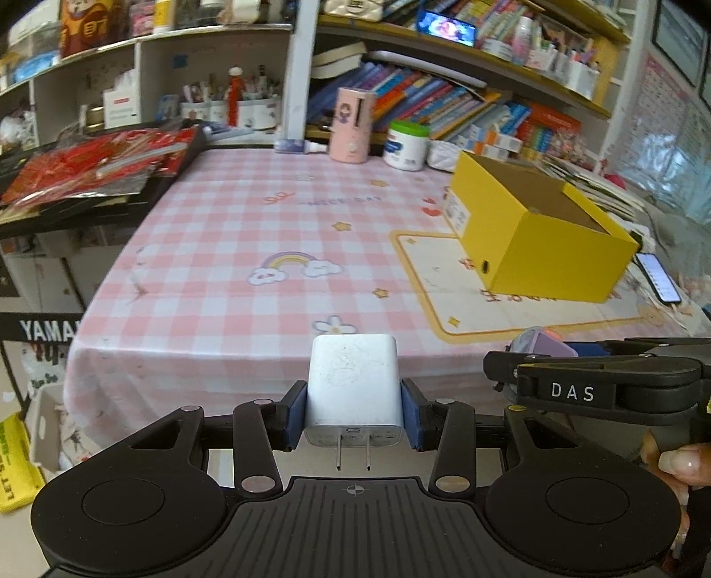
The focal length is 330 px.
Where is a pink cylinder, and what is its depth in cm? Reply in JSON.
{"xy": [351, 127], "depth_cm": 61.5}
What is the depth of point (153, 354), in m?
0.257
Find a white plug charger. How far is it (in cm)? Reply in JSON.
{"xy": [354, 402], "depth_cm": 13.2}
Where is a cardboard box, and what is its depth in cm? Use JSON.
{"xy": [532, 233], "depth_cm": 33.6}
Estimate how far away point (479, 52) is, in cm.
59.4
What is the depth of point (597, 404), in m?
0.106
